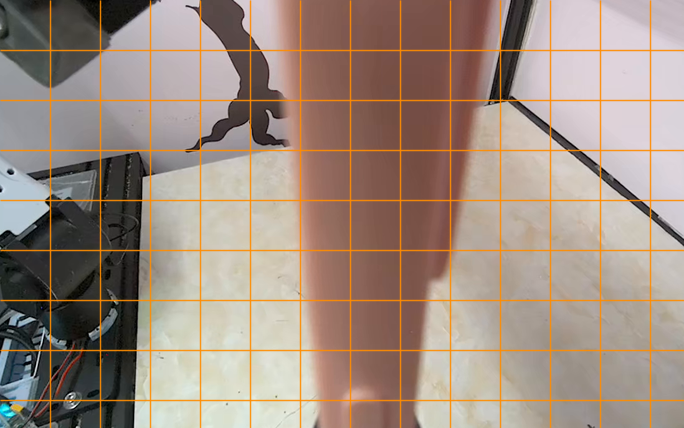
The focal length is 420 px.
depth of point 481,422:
41.3 centimetres
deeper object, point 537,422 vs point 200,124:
point 200,124
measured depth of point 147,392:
44.6 centimetres
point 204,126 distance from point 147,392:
43.4 centimetres
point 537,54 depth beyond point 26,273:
40.5 centimetres
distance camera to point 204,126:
74.5 centimetres
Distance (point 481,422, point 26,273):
42.9 centimetres
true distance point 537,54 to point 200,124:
65.1 centimetres
